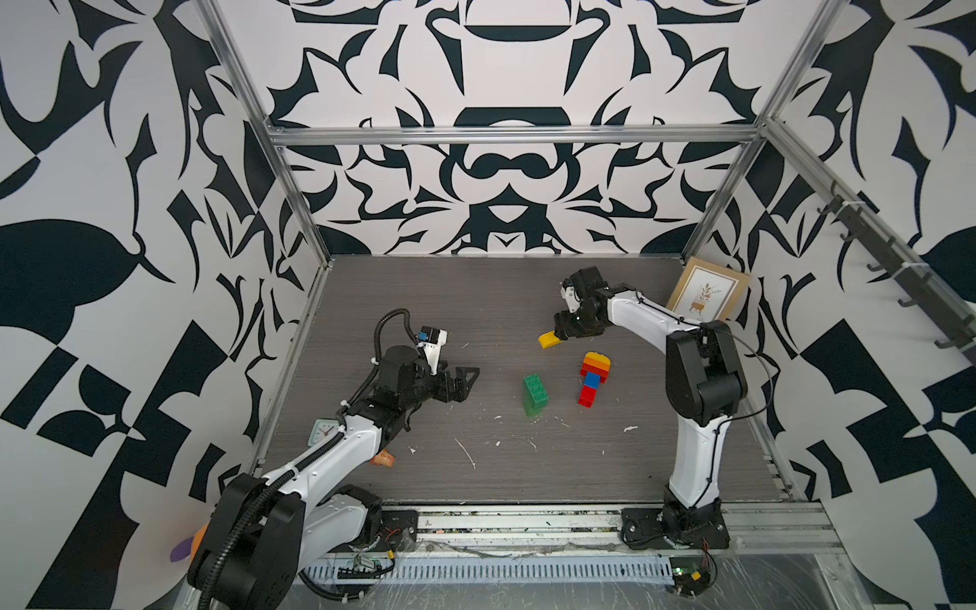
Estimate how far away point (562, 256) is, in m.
1.273
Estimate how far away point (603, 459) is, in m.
0.849
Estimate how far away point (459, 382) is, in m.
0.748
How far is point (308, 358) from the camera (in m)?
1.029
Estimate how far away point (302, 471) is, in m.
0.474
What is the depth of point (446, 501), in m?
0.800
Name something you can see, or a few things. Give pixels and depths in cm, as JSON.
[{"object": "red square lego brick", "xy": [586, 398], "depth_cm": 90.6}, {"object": "blue square lego brick", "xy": [589, 381], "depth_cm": 96.3}, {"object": "small colourful toy figure", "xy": [384, 457], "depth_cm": 82.3}]
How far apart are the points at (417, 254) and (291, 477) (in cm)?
88.5
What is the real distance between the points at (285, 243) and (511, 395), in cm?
73.5
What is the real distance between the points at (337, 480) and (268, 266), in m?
0.665
